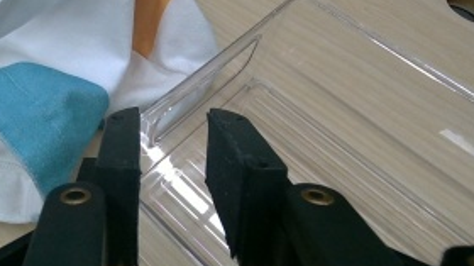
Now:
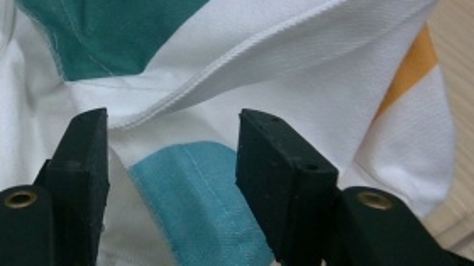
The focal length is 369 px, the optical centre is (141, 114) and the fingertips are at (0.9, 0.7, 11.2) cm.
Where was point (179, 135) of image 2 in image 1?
out of view
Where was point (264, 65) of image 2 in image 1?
out of view
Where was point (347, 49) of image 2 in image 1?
out of view
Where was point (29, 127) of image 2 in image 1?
out of view
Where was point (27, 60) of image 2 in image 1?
out of view
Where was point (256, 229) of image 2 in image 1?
[61, 108]
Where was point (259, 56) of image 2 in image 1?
out of view
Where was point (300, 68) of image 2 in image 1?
out of view
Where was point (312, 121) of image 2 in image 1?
[98, 33]
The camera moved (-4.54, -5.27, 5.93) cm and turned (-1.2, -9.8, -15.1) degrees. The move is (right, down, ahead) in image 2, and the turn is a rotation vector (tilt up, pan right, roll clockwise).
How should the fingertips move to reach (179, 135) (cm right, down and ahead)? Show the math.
In image 1: out of view, so can't triangulate
Depth ~ 13.7 cm
Right of the camera = (x - centre x) * depth / focal length = (179 - 141) * 13.7 / 369 = 1.4 cm
Down from the camera = (y - centre y) * depth / focal length = (135 - 114) * 13.7 / 369 = 0.8 cm
Offset = (right, down, depth) - fingertips = (1.4, 0.8, 13.7) - (0.9, 0.7, 11.2) = (0.5, 0.1, 2.5) cm
Between the fingers? no
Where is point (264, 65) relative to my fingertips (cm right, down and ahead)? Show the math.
In image 1: out of view, so can't triangulate
Depth ~ 12.5 cm
Right of the camera = (x - centre x) * depth / focal length = (264 - 141) * 12.5 / 369 = 4.2 cm
Down from the camera = (y - centre y) * depth / focal length = (65 - 114) * 12.5 / 369 = -1.7 cm
Offset = (right, down, depth) - fingertips = (4.2, -1.7, 12.5) - (0.9, 0.7, 11.2) = (3.3, -2.4, 1.3) cm
Between the fingers? no
